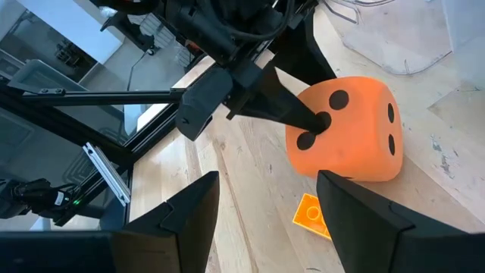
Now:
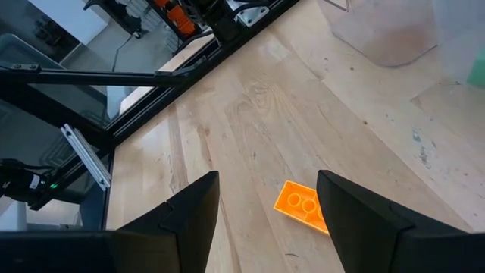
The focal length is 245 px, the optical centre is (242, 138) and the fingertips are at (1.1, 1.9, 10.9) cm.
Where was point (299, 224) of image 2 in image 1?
[319, 238]
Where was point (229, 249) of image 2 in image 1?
[249, 264]
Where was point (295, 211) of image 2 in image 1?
[314, 224]
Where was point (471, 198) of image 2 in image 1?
out of view
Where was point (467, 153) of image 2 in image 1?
out of view
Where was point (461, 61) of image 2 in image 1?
[479, 66]
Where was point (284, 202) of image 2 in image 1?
[303, 215]
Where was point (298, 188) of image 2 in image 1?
[316, 201]
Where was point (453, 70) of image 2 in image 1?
[471, 77]
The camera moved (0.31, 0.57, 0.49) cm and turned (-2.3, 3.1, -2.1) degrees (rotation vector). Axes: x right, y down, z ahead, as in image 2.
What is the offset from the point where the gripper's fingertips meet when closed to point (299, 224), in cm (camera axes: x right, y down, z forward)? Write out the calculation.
Same point in image 1: (319, 238)
Lens distortion: small
Corrected for the turn = (319, 238) rotated by (2.3, -3.1, 2.1) degrees = (300, 228)
Disparity in y = 228 - 224 = 4 px, too small to triangulate
Depth by eye ≈ 24.2 cm
Right of the camera = (x - centre x) · depth / focal length = (299 - 242) · 24.2 / 245 = 5.6 cm
Down from the camera = (y - centre y) · depth / focal length = (224 - 138) · 24.2 / 245 = 8.5 cm
From the fingertips = (right, down, depth) - fingertips = (5.6, 8.5, 24.2) - (1.1, 1.9, 10.9) = (4.5, 6.6, 13.3) cm
Between the fingers? no
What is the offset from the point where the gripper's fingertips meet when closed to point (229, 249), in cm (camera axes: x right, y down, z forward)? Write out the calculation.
Same point in image 1: (249, 264)
Lens distortion: small
Corrected for the turn = (249, 264) rotated by (2.3, -3.1, 2.1) degrees = (231, 252)
Disparity in y = 252 - 249 = 3 px, too small to triangulate
Depth by eye ≈ 26.9 cm
Right of the camera = (x - centre x) · depth / focal length = (229 - 242) · 26.9 / 245 = -1.4 cm
Down from the camera = (y - centre y) · depth / focal length = (249 - 138) · 26.9 / 245 = 12.2 cm
From the fingertips = (right, down, depth) - fingertips = (-1.4, 12.2, 26.9) - (1.1, 1.9, 10.9) = (-2.5, 10.3, 16.0) cm
Between the fingers? no
